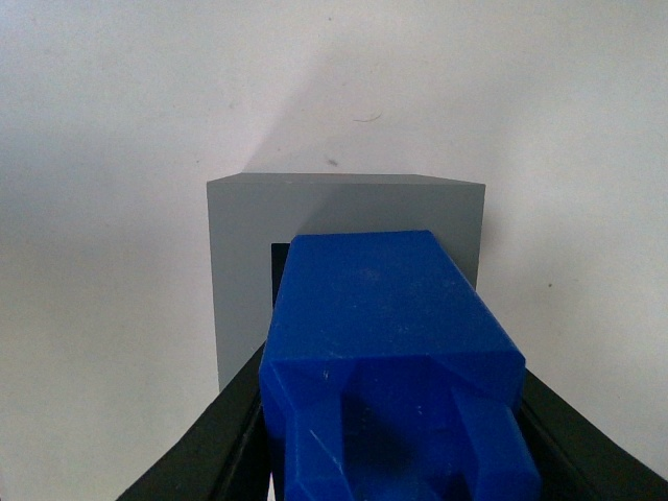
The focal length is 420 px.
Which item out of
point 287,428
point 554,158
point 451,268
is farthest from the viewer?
point 554,158

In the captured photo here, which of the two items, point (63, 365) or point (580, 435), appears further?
point (63, 365)

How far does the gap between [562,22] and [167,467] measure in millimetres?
246

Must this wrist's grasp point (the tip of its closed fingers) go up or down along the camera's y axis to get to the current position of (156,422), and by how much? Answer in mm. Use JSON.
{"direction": "down", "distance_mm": 67}

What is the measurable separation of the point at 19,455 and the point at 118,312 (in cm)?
9.4

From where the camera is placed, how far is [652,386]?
25.1cm

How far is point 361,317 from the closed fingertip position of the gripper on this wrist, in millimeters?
26

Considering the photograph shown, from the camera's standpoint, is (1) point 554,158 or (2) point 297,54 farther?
(1) point 554,158

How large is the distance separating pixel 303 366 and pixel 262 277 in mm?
66

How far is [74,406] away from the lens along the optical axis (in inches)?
8.42

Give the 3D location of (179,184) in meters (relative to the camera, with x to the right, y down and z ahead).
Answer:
(-0.075, -0.034, 0.200)

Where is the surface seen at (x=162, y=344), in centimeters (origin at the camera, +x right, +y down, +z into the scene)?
(-8.9, 4.6, 21.4)

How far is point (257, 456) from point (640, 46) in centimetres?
26.1

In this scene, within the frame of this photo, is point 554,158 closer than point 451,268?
No

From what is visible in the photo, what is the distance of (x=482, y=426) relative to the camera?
0.205 ft

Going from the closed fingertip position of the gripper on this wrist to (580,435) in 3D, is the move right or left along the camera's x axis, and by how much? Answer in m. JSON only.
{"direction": "right", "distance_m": 0.033}

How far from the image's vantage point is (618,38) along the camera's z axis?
20.8 cm

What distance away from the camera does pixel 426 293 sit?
0.280ft

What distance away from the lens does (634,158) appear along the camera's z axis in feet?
0.73

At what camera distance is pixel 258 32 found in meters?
0.19

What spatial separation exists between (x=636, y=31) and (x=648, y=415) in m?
0.22

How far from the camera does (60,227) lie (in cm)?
19.8

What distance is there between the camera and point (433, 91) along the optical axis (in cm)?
20.3

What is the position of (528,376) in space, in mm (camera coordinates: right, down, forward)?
(39, 24, 82)

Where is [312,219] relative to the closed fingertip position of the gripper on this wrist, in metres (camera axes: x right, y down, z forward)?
(-0.014, -0.033, 0.024)

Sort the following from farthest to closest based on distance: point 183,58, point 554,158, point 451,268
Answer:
point 554,158 > point 183,58 > point 451,268

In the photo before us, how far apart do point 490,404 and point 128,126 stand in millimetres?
195
